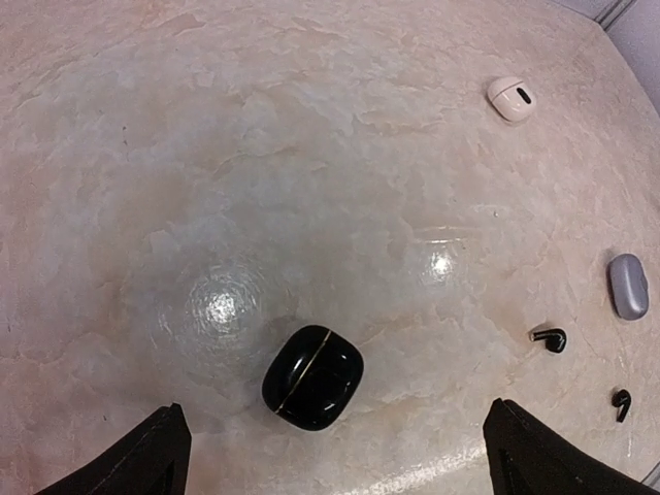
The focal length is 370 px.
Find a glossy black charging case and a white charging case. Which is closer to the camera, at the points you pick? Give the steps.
Glossy black charging case: pixel (315, 373), depth ≈ 17.5 cm
White charging case: pixel (512, 98), depth ≈ 28.6 cm
Depths: 17.5 < 28.6
Answer: glossy black charging case
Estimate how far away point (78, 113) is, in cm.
21.2
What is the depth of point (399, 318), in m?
0.218
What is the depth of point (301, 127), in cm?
24.7
